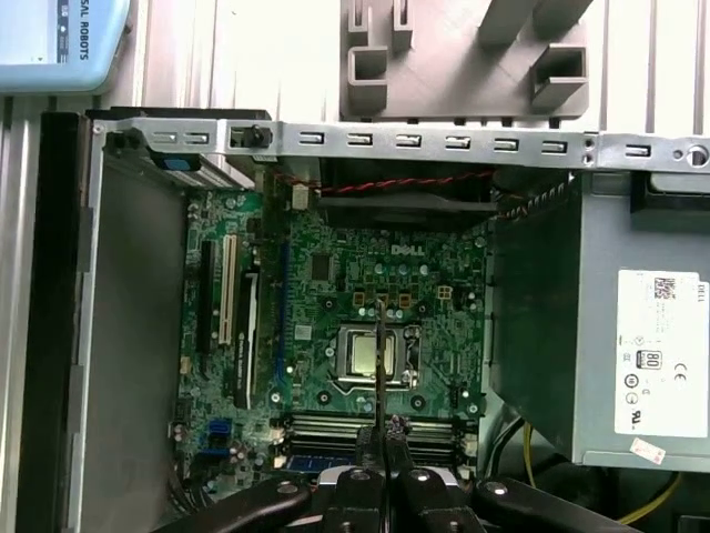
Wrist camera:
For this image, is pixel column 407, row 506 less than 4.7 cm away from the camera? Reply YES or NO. NO
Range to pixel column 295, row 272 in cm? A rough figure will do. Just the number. 36
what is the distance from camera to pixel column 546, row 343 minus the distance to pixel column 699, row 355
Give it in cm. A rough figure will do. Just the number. 4
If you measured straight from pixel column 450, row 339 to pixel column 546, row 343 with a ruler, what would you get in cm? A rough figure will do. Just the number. 11
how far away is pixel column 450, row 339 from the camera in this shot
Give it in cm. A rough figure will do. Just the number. 35
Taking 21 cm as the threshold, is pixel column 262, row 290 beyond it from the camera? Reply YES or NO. YES
